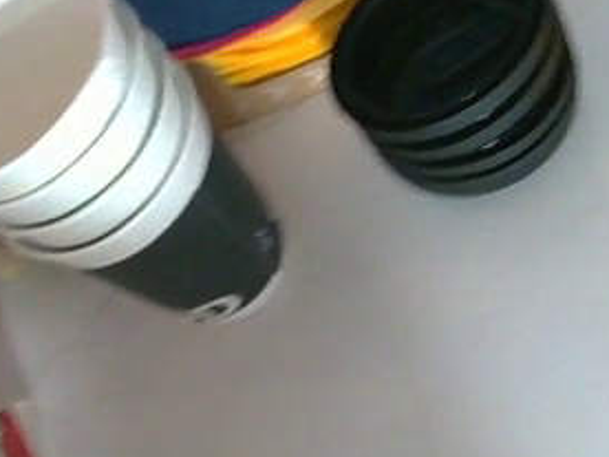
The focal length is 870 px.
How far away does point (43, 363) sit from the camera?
16.49 inches

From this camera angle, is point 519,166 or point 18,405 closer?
point 519,166

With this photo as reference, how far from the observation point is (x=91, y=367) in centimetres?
40.5

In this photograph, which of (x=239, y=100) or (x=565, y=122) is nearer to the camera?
(x=565, y=122)

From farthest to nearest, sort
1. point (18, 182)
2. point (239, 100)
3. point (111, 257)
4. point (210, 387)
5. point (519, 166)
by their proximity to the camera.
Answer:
point (239, 100)
point (210, 387)
point (519, 166)
point (111, 257)
point (18, 182)

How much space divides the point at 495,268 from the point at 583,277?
0.111 ft

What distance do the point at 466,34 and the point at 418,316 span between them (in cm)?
11.3

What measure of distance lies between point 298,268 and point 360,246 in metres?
0.029

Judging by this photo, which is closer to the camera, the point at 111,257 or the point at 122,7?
the point at 122,7

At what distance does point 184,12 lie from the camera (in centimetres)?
39.3

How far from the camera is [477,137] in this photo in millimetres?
312

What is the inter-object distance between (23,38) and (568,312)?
21.6 centimetres

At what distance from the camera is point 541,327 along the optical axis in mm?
327

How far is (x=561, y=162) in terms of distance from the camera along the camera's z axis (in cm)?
35.3

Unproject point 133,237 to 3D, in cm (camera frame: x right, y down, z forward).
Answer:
(-5.8, 0.3, 29.4)

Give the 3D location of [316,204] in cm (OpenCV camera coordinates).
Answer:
(0.5, -1.1, 39.3)

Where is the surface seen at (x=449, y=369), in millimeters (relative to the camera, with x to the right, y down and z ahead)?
(55, 54, 335)

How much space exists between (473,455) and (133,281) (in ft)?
0.460

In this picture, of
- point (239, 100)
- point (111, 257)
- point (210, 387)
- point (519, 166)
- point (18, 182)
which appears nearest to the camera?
point (18, 182)

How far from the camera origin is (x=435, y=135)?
0.309m

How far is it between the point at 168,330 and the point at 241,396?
5.3 cm

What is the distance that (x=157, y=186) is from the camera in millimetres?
287

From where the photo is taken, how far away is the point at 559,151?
355 millimetres
